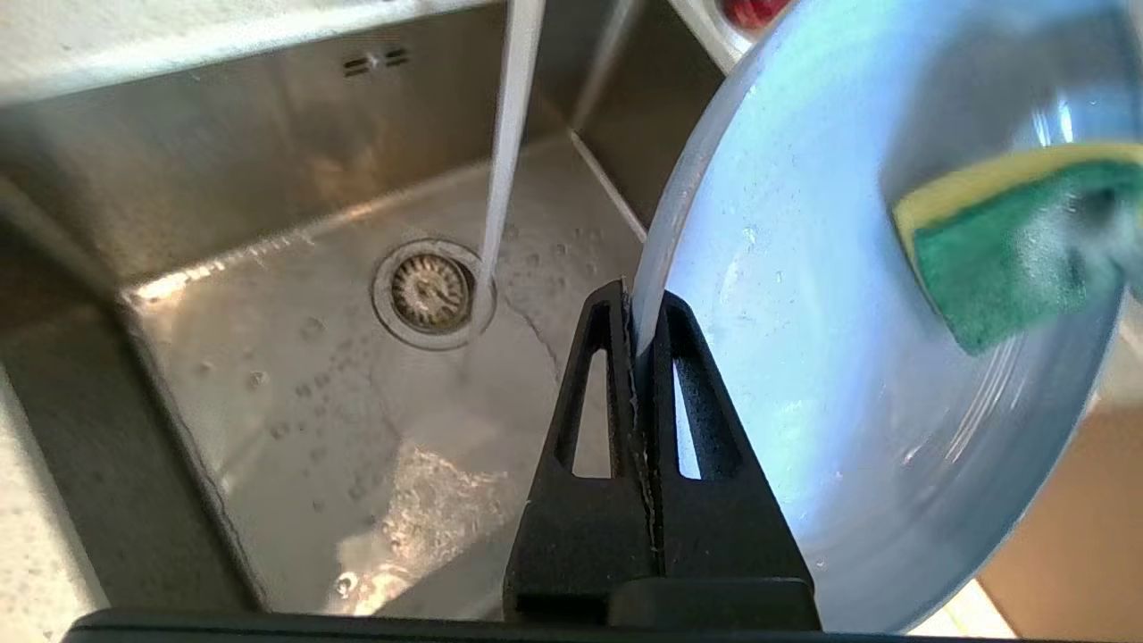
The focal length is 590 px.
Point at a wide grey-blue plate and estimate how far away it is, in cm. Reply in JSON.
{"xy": [911, 434], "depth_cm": 20.8}
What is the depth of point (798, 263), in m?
0.17
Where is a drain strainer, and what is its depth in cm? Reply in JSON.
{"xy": [422, 282], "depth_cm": 58.3}
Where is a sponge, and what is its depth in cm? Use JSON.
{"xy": [1018, 229], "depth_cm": 18.0}
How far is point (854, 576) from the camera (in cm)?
19.3
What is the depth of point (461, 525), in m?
0.51
